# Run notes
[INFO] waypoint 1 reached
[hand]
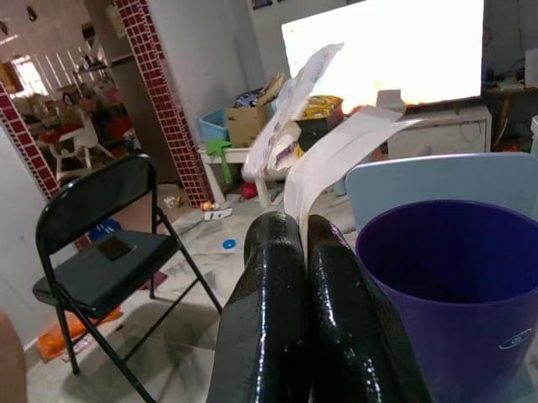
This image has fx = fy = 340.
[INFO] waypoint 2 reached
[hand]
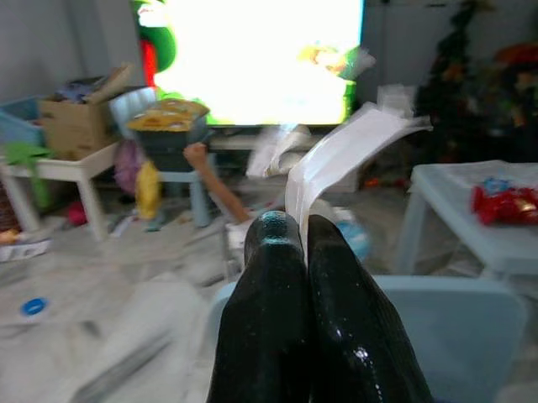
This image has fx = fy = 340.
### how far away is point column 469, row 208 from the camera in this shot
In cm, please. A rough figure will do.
85 centimeters.

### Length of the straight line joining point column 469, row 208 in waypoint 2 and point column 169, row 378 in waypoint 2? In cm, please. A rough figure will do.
90 centimeters.

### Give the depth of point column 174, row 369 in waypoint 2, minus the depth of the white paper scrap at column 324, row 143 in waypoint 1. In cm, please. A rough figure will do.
84 centimeters.

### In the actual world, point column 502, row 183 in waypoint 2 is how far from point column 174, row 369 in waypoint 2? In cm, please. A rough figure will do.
98 centimeters.

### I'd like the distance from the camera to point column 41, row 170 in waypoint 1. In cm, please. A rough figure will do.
135 centimeters.

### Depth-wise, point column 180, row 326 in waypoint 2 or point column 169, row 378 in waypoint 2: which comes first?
Point column 169, row 378 in waypoint 2.

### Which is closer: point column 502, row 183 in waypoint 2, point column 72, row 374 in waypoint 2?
Point column 502, row 183 in waypoint 2.

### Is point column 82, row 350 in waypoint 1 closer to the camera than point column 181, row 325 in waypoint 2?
No.

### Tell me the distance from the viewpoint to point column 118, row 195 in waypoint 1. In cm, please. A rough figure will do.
102 centimeters.

